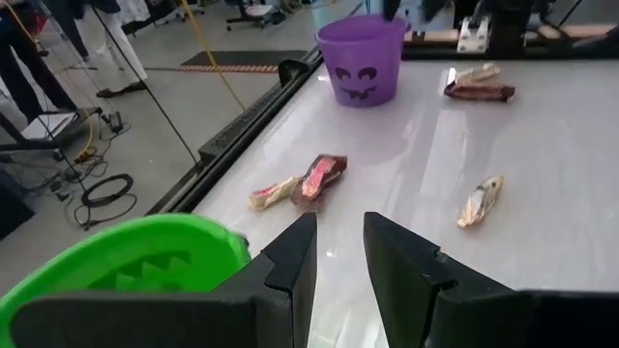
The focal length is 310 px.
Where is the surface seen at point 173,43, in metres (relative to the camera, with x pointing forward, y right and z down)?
(4.815, -2.138, -2.070)

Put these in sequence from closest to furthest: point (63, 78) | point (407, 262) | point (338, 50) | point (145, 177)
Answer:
point (407, 262), point (338, 50), point (145, 177), point (63, 78)

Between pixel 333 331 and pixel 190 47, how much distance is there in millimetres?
5027

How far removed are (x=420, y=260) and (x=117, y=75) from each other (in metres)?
4.143

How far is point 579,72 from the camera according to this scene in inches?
19.98

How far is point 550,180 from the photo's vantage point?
35.2 centimetres

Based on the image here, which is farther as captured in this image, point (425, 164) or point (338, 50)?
point (338, 50)

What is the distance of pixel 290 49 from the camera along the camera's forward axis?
371.8cm

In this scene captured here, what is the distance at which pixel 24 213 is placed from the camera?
206.6 centimetres

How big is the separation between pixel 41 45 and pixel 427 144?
432.0 cm

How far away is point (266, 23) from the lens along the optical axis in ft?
15.607

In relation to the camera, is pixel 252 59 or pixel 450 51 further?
pixel 252 59

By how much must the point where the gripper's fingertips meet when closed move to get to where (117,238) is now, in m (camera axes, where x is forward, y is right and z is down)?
(0.105, -0.144, 0.023)

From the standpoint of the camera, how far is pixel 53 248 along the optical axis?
1812mm

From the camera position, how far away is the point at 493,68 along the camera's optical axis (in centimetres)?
54.1

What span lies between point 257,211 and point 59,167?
2921 mm

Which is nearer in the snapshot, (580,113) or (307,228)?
(307,228)

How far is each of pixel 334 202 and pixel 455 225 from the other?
0.138 m

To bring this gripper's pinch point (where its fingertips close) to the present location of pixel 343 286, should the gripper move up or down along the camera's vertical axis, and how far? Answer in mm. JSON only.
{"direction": "down", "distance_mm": 86}

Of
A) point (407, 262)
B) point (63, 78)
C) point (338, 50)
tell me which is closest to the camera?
point (407, 262)

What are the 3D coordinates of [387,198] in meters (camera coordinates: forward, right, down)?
(0.377, 0.091, 0.025)

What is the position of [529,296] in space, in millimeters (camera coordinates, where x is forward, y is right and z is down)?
(37, 26, 14)

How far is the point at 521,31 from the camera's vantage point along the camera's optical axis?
1.808ft

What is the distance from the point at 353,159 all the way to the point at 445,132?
14.0 centimetres

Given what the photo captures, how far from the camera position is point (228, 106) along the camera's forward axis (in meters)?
2.841

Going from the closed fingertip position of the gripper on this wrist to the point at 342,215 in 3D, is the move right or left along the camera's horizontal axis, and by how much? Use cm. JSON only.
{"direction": "right", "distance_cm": 2.6}

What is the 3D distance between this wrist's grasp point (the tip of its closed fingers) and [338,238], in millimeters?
242
